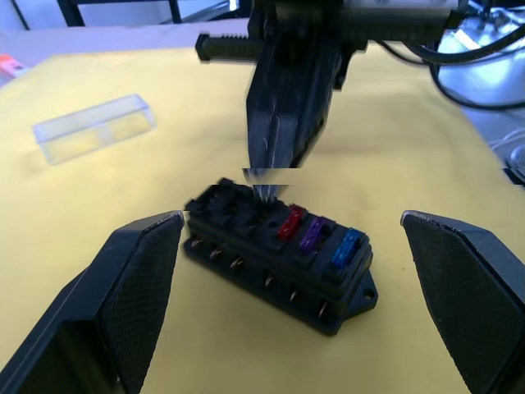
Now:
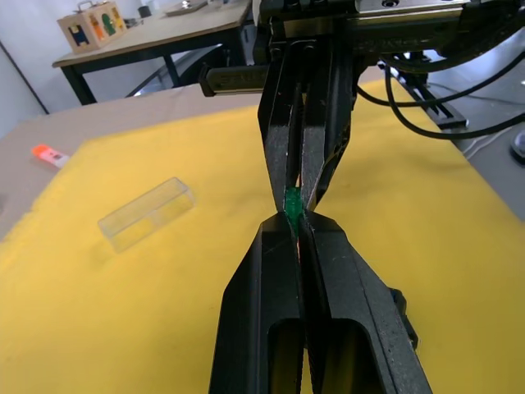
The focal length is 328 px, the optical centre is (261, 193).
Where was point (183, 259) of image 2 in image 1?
[124, 181]
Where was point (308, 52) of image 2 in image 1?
moved
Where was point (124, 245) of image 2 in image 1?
[60, 156]
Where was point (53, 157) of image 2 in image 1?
[14, 67]
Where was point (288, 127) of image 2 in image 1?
moved
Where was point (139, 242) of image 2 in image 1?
[80, 157]
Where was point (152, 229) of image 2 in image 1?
[97, 145]
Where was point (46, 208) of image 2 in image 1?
out of view
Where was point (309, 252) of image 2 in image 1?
on the gripper
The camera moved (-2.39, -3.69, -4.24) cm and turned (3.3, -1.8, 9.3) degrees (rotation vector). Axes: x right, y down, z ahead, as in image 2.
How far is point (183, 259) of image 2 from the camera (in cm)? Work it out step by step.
In image 1: (124, 181)
Lens distortion: small
Corrected for the turn = (124, 181) rotated by (-3.3, 1.8, -9.3) degrees = (137, 221)
Shift in x = 137 − 183 = -46 px
Pixels from centre = 137 − 261 = -124 px
Depth = (focal length × move right − pixels from centre × move ahead) ÷ shift = (328 × (-2.39) − (-124) × (-4.24)) ÷ (-46) = (-783.92 − 525.76) ÷ (-46) = -1309.68 ÷ (-46) = 28.5 cm
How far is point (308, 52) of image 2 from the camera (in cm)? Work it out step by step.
In image 1: it moved, so can't triangulate
Estimated depth ≈ 13.5 cm
